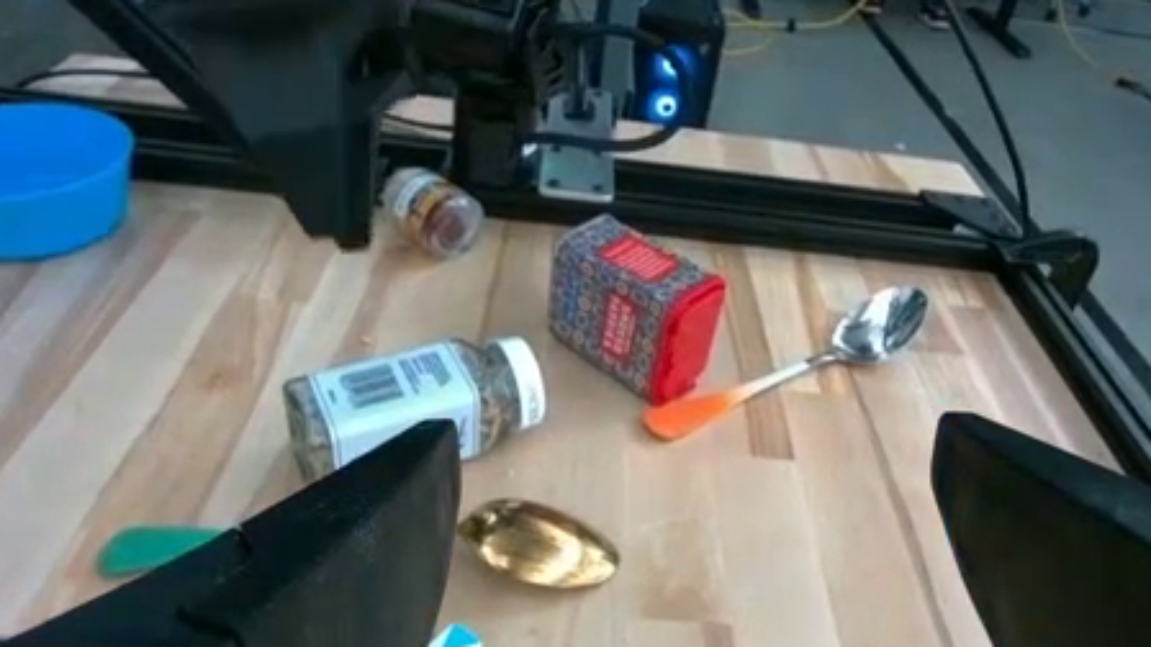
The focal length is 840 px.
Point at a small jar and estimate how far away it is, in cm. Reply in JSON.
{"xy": [432, 209], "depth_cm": 50.2}
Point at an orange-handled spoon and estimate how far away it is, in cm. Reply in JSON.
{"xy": [879, 327], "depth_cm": 48.5}
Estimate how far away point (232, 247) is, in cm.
49.8
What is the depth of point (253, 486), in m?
0.361
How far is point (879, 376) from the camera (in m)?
0.487
